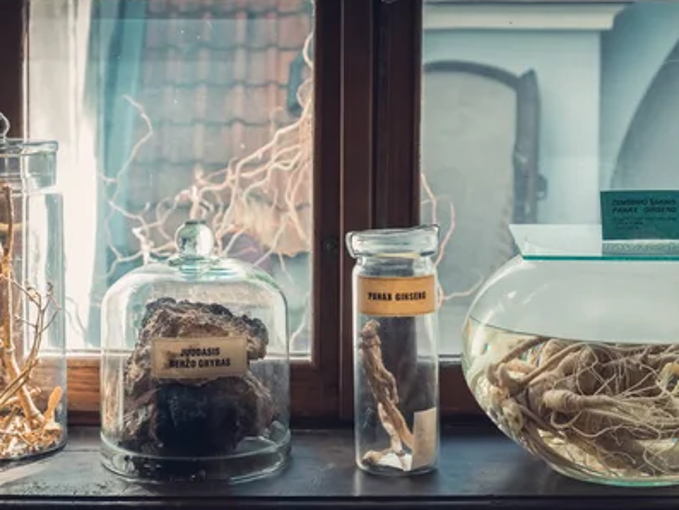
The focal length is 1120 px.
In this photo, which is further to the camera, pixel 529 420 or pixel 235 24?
pixel 235 24

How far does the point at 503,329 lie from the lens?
1.18m

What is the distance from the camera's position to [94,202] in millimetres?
1442

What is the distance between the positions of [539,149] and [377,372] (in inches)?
15.0

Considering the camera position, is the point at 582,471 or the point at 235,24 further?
the point at 235,24

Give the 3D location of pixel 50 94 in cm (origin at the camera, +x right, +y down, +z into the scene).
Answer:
(-37, -20, 144)

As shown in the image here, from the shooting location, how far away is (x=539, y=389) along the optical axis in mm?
1143

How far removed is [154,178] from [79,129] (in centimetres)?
11

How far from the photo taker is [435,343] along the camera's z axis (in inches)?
49.8

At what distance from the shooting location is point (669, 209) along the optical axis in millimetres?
1218

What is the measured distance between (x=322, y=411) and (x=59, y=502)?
386 mm

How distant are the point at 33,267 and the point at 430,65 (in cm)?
55

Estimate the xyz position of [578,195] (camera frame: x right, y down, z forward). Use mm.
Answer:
(304, -75, 1422)

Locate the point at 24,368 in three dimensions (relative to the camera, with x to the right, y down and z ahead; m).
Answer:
(-0.37, 0.13, 1.32)

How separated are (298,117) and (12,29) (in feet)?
1.22

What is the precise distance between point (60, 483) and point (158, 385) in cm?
15

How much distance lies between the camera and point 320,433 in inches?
55.8

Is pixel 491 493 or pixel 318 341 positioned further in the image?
pixel 318 341

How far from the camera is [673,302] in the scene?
1.13 metres

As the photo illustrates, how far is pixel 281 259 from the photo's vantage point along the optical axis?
1436mm

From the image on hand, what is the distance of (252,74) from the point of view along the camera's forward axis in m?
1.43
